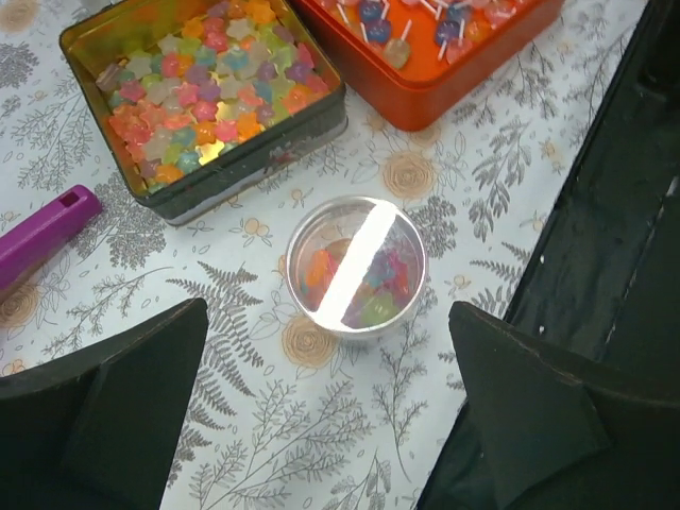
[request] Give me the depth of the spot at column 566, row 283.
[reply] 29.6 cm
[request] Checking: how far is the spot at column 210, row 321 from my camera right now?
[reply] 30.9 cm
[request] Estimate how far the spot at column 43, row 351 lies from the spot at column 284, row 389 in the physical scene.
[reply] 18.9 cm
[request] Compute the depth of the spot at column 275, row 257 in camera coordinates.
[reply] 31.7 cm
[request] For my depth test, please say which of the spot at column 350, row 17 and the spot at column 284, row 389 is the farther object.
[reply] the spot at column 350, row 17
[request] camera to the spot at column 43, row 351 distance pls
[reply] 31.4 cm
